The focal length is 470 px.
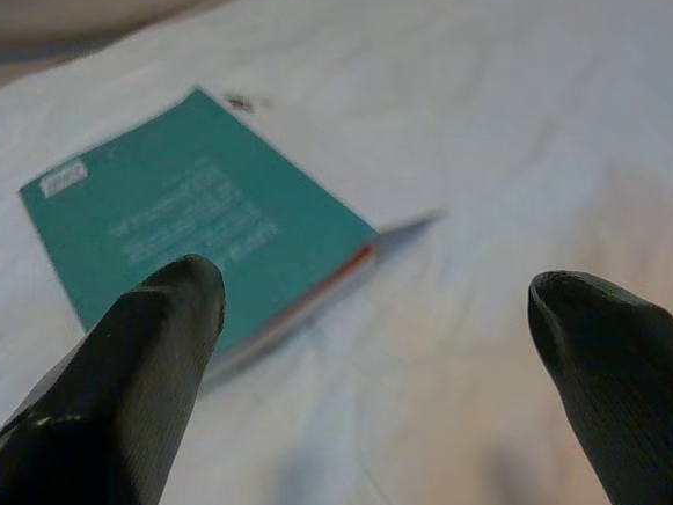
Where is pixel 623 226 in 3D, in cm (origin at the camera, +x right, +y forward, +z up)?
(16.5, 26.4, 1.5)

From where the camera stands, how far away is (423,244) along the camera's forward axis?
0.27 meters

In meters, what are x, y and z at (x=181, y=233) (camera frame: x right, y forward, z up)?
(-0.094, 0.284, 0.012)

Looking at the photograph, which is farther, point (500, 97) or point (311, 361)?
point (500, 97)

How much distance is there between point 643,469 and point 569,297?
30 millimetres

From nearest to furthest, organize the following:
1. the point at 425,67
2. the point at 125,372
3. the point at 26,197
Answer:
the point at 125,372 → the point at 26,197 → the point at 425,67

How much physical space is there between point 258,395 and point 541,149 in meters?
0.25

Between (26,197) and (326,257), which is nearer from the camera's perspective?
(326,257)

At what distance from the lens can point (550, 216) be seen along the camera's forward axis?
0.901 ft

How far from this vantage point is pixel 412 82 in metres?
0.40

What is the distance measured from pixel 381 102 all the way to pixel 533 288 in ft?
1.02

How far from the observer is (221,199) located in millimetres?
301

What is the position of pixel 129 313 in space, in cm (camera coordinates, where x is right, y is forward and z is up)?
(-3.3, 7.4, -1.0)

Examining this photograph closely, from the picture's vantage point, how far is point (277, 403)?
210 mm

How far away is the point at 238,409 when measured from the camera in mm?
210

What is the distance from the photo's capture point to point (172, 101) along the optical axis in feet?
1.37

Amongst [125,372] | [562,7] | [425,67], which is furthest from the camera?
[562,7]

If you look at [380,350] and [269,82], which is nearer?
[380,350]

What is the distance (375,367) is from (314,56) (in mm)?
348

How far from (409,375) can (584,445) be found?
131mm

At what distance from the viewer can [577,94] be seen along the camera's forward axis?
368 mm

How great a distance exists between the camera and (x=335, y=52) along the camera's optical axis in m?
0.46

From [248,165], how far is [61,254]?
0.13 m
